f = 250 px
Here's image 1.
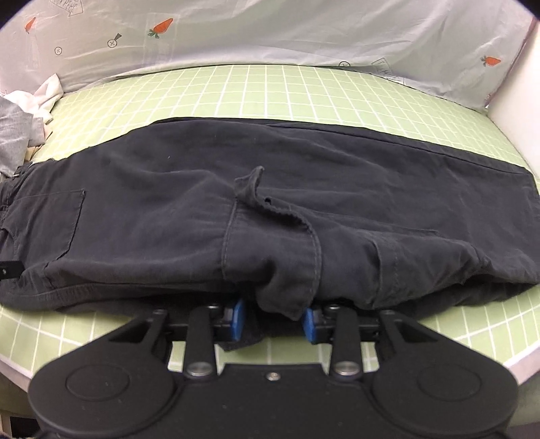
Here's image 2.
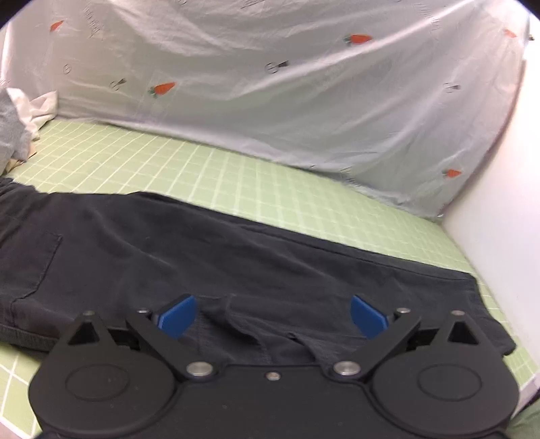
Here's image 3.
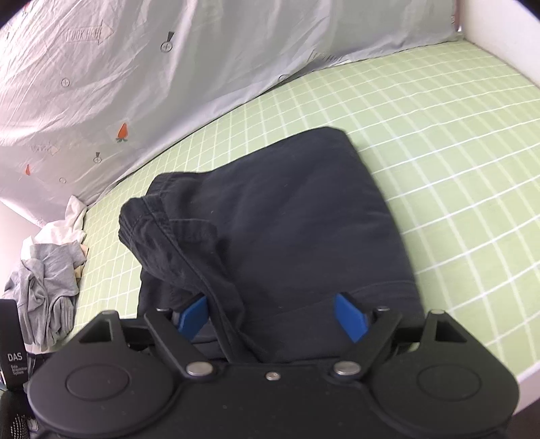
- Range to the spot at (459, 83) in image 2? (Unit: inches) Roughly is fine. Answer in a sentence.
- It's roughly 18 inches from the lens.
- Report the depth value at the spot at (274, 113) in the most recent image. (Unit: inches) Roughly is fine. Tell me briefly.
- Approximately 18 inches.
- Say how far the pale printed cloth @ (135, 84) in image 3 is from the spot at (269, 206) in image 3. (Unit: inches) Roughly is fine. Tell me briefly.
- About 20 inches.
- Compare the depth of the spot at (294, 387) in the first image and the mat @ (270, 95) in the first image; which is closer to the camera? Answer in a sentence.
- It looks like the spot at (294, 387) in the first image is nearer.
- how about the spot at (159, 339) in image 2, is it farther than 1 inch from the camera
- Yep.
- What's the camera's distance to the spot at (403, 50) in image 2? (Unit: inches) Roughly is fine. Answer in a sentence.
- It's roughly 17 inches from the lens.
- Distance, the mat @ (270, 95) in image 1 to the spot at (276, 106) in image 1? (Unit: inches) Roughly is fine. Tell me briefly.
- Roughly 2 inches in a straight line.
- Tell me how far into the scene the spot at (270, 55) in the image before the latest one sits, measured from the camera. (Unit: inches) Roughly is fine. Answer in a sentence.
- I'd say 19 inches.
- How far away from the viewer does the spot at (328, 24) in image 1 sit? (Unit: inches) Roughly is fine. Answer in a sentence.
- It's roughly 17 inches from the lens.
